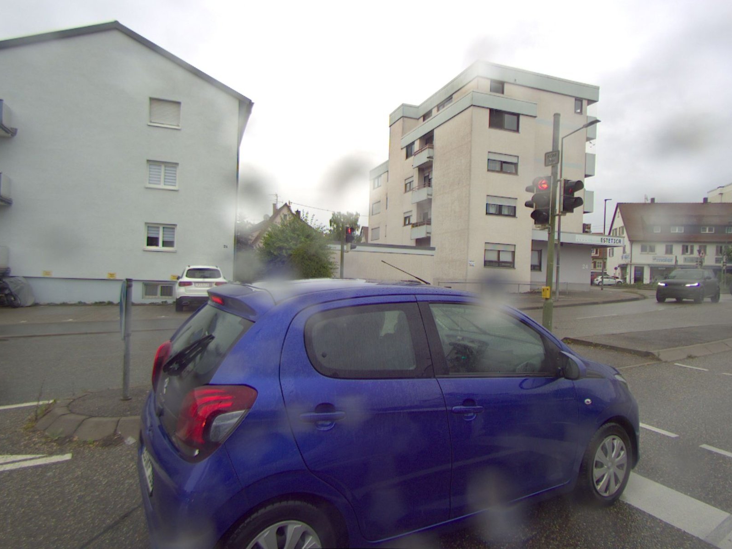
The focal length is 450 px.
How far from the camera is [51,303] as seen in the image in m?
18.1

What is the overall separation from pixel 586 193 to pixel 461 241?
41.7 feet

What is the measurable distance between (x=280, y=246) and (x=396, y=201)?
23673 millimetres

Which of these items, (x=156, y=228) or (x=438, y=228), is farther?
(x=438, y=228)

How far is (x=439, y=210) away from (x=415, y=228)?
293 centimetres

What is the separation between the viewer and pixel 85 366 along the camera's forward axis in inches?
728

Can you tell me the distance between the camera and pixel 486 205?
3039cm

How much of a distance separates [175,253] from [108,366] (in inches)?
210

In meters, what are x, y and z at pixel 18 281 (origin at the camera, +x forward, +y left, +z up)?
(17.07, 13.37, -0.25)

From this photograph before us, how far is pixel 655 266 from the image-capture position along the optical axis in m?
68.6

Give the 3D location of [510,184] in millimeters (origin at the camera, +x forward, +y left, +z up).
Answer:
(30633, -9734, 5873)

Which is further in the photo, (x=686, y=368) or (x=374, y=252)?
(x=374, y=252)

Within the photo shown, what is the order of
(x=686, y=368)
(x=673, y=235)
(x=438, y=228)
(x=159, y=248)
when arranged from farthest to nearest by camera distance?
1. (x=673, y=235)
2. (x=438, y=228)
3. (x=159, y=248)
4. (x=686, y=368)

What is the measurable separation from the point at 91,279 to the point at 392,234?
25921 millimetres

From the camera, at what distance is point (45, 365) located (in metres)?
18.0

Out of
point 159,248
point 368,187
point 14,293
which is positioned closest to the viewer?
point 14,293

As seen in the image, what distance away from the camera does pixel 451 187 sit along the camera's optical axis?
31.2m

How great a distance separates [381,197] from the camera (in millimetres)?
48170

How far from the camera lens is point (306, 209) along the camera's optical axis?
19.0m

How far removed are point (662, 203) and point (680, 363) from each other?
253ft

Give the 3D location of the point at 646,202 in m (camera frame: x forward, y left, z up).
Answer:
(72.66, -44.63, 11.00)

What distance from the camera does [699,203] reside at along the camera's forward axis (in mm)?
71188

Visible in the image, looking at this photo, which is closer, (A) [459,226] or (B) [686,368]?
(B) [686,368]
